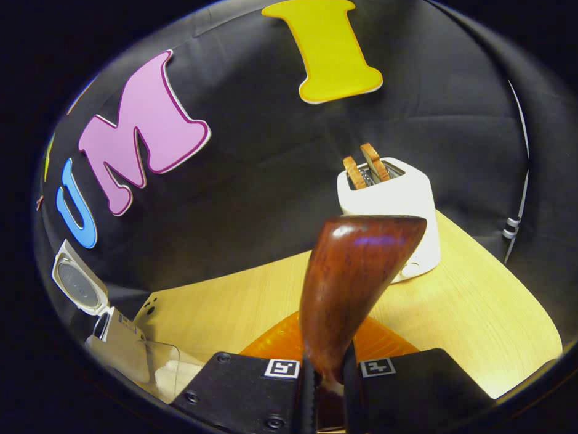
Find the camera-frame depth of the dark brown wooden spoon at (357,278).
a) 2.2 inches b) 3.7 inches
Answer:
a
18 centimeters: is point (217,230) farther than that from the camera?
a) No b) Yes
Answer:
b
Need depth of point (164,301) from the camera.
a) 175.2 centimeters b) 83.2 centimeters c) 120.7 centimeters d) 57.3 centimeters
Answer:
d
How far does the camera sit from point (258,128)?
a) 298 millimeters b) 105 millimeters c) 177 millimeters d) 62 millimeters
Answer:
a
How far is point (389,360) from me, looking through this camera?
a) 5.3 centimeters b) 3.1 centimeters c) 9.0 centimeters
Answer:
a
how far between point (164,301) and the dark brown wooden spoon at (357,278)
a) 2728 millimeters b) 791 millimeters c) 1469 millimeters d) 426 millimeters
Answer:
b
